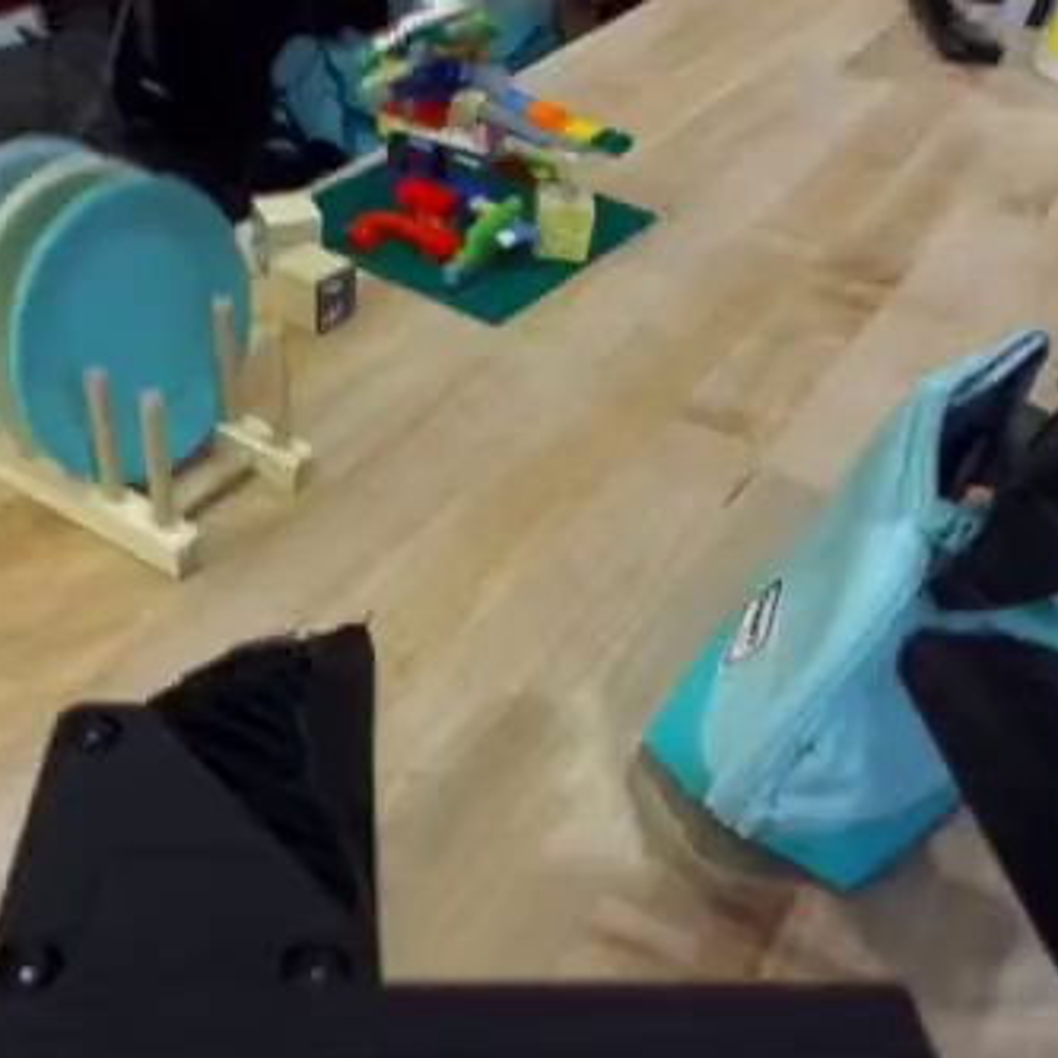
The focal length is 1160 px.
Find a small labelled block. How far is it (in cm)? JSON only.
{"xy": [312, 281], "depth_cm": 54.1}
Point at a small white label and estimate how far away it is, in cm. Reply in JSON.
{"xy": [757, 617], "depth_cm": 36.9}
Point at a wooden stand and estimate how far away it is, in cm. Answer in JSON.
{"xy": [138, 519], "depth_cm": 42.7}
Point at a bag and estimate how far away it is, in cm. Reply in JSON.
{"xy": [792, 745], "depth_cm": 31.8}
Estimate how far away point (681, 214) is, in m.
0.68
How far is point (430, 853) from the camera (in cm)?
34.7
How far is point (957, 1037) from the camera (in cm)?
31.3
